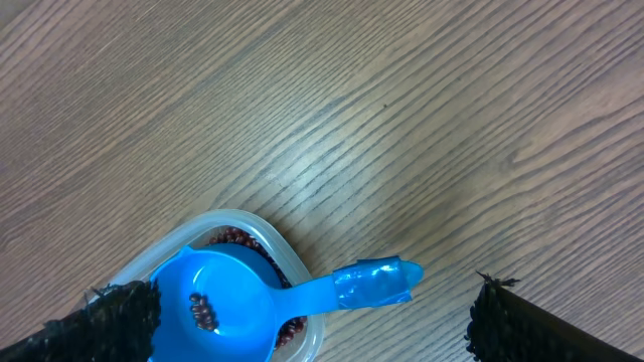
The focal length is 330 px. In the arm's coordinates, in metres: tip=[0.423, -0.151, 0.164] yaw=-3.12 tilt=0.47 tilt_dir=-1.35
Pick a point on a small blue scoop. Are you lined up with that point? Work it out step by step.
Small blue scoop: at (222, 272)
Spot straight below the gripper: (340, 229)
Gap right in the image ≈ -0.083 m
Gap up in the image ≈ -0.027 m
Image right, in the arm's axes = (cos(yaw), sin(yaw)) = (cos(-3.12), sin(-3.12)) = (-1.000, -0.022)
Image up, in the arm's axes = (-sin(yaw), cos(yaw)) = (0.022, -1.000)
Move = gap right · image right + gap up · image up = -0.083 · (-1.000, -0.022) + (-0.027) · (0.022, -1.000) = (0.082, 0.029) m
Goal = tip + move = (0.423, -0.151) + (0.082, 0.029) = (0.505, -0.122) m
Distance to move = √(0.082² + 0.029²) = 0.087 m
Lined up (within 0.02 m)? 0.087 ≥ 0.02, so no
